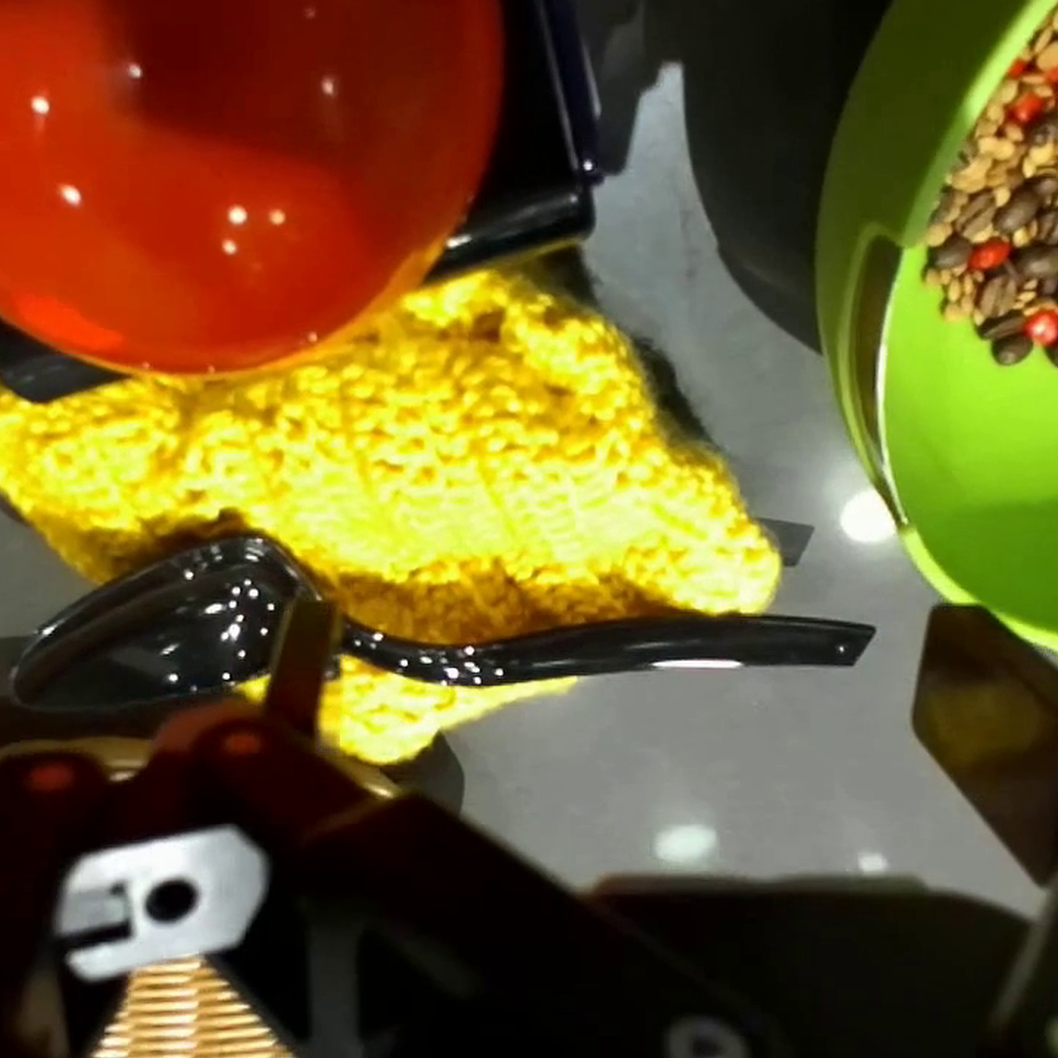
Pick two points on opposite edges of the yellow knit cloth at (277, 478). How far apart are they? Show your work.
Physical size: about 15.7 cm
Edges: (15, 506), (675, 437)
Size in pixels = sqrt((675 - 15)^2 + (506 - 437)^2) = 664 px
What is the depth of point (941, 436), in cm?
26.0
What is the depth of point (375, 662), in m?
0.286
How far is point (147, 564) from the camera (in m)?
0.257
